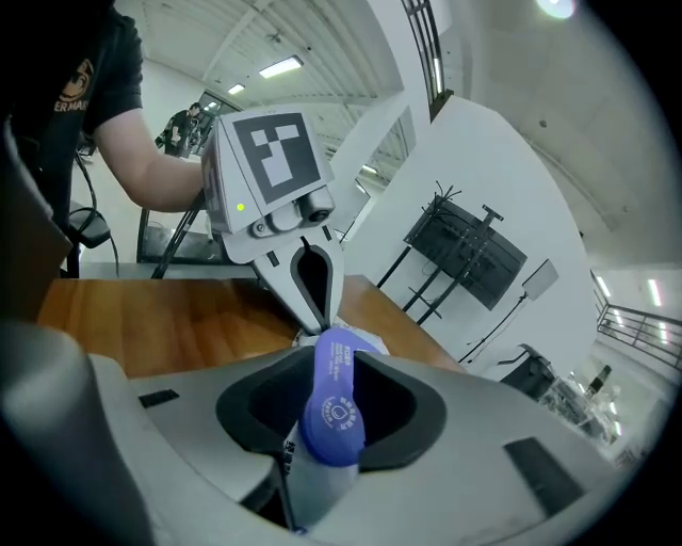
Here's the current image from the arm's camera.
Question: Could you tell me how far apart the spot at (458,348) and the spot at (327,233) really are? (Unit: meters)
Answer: 2.35

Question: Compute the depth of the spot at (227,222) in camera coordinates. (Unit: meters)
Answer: 0.08

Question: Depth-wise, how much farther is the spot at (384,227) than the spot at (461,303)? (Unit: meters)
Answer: 0.46

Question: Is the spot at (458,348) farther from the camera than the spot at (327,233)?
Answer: yes

